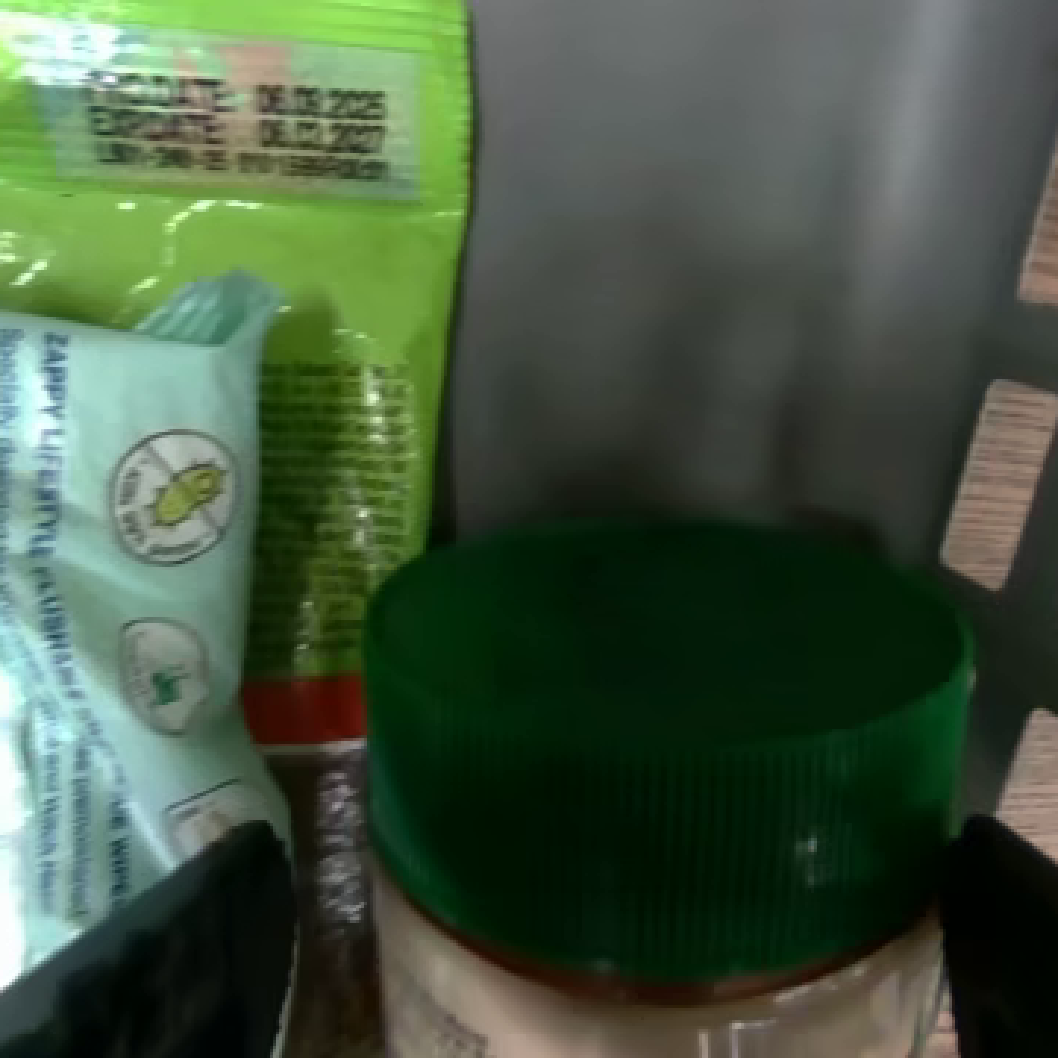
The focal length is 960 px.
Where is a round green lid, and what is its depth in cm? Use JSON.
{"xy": [668, 692], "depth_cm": 8.1}
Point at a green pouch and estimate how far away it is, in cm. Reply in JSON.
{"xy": [42, 157], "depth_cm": 10.4}
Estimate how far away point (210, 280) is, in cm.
10.1
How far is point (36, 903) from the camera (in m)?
0.090
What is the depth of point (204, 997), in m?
0.076
